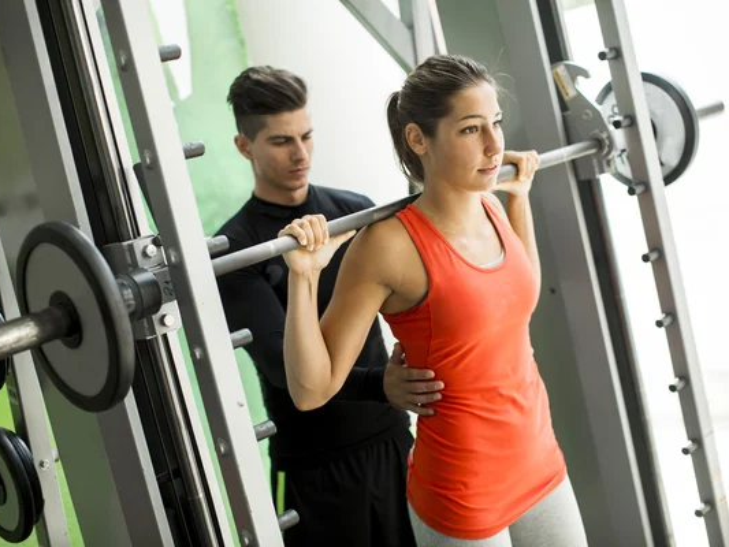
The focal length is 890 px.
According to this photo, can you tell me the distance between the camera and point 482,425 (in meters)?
1.40

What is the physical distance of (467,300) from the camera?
4.45 ft

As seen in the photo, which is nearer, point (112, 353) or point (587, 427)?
point (112, 353)

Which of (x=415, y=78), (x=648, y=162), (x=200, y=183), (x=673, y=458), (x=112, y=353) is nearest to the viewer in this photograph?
(x=112, y=353)

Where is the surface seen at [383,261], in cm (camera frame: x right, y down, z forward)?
(3, -2, 135)

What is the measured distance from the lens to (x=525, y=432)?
1.44m

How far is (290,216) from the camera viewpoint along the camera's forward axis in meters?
1.74

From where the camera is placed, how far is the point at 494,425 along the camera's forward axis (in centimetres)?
141

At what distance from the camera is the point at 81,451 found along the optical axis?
1249 millimetres

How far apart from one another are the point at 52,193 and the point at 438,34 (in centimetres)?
160

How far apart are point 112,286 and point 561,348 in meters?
1.31

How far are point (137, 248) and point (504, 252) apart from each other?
61 centimetres

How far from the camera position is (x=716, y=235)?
115 inches

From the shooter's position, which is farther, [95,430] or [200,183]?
[200,183]

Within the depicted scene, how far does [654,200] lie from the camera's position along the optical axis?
1880 mm

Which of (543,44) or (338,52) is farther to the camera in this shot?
(338,52)

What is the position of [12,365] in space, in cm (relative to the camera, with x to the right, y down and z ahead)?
(-60, 16, 153)

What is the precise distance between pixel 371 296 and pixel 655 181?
0.84m

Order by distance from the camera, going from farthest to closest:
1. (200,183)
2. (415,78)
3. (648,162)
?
(200,183) > (648,162) > (415,78)

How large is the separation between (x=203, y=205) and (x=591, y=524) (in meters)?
1.38

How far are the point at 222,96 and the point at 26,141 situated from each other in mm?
1499

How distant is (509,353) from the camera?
1426 mm

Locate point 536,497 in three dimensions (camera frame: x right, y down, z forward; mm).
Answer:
(281, 365, 1445)
